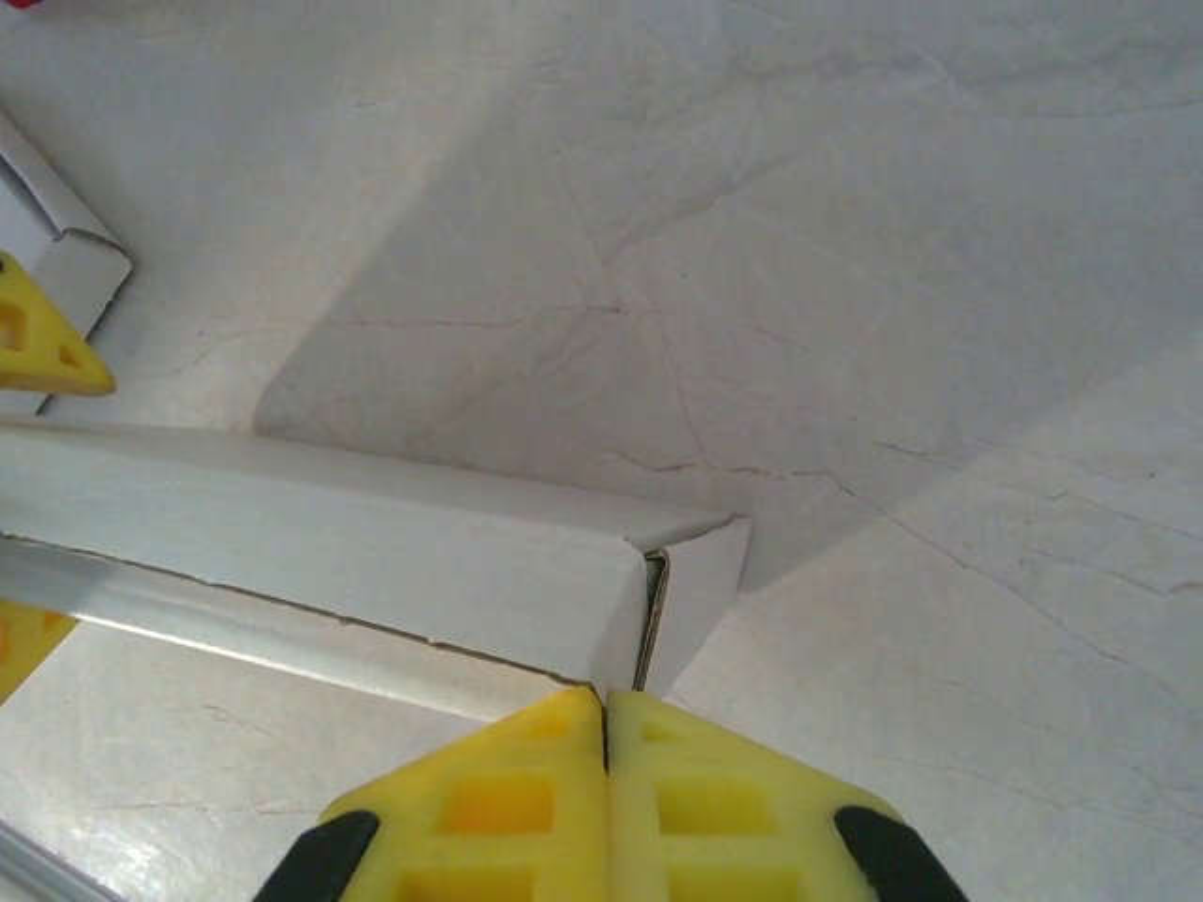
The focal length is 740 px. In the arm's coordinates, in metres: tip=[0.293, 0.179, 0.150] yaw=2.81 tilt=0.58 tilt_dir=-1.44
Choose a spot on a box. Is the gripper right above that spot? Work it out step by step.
Box: at (61, 243)
Where the gripper would land: (725, 598)
Error right in the picture ≈ -0.245 m
Error up in the picture ≈ 0.128 m
Picture right, in the arm's axes = (cos(yaw), sin(yaw)) = (cos(2.81), sin(2.81)) = (-0.946, 0.326)
Picture up, in the arm's axes = (-sin(yaw), cos(yaw)) = (-0.326, -0.946)
Move = error right * picture right + error up * picture up = -0.245 * (-0.946, 0.326) + 0.128 * (-0.326, -0.946) = (0.190, -0.201) m
Goal = tip + move = (0.293, 0.179) + (0.190, -0.201) = (0.483, -0.022) m
Length of the move = sqrt(0.190^2 + (-0.201)^2) = 0.277 m
Lined up (within 0.02 m)? 0.277 >= 0.02, so no
